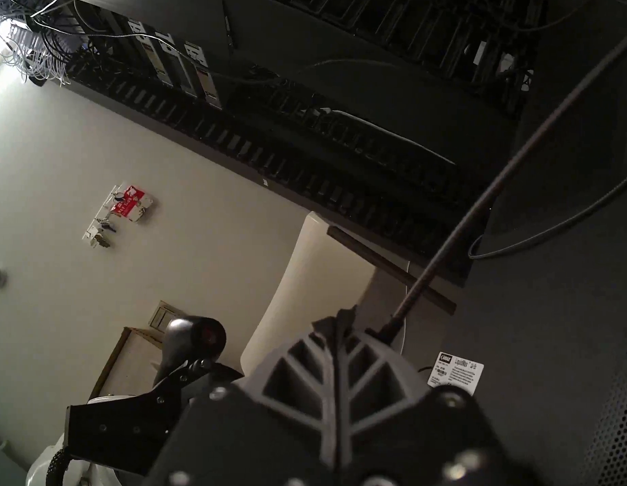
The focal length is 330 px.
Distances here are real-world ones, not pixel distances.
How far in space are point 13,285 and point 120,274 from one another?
41.5cm

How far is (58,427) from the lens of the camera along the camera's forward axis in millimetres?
937

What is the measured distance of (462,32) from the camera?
0.385 metres

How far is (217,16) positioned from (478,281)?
0.471m

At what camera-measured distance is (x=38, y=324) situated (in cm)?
99.7

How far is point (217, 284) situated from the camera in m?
1.074

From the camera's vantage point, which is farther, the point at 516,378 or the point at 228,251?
the point at 228,251

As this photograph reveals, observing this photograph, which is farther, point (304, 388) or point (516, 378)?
point (516, 378)

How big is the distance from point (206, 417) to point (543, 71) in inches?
17.44

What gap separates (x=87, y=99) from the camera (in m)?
1.165

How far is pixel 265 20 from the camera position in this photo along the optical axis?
0.400 m

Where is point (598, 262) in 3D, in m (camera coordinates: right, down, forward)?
(0.155, 0.011, 0.156)

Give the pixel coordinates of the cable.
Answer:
[506,168]

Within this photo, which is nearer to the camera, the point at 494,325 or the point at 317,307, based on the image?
the point at 494,325

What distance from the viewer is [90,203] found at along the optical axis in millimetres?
1090

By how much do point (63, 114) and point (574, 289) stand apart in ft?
5.152

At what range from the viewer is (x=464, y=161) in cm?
47.1

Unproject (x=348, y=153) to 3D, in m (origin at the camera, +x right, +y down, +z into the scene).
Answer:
(0.109, -0.286, 1.028)
